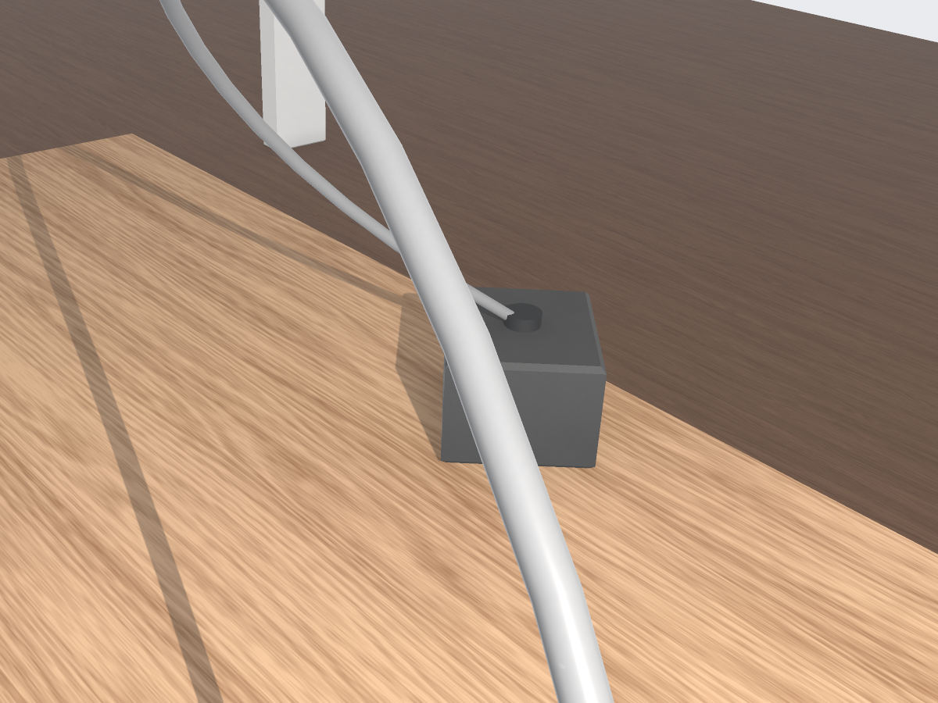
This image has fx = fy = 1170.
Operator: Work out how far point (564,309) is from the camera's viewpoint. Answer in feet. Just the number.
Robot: 1.5
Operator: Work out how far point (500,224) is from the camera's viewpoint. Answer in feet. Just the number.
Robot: 8.6
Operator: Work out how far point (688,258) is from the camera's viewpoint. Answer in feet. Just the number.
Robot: 8.2
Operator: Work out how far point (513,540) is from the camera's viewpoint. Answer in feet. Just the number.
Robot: 0.3
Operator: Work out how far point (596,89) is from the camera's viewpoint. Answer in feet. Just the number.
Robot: 11.9
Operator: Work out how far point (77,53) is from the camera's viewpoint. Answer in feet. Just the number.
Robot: 12.1
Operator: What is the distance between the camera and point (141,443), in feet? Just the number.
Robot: 1.4
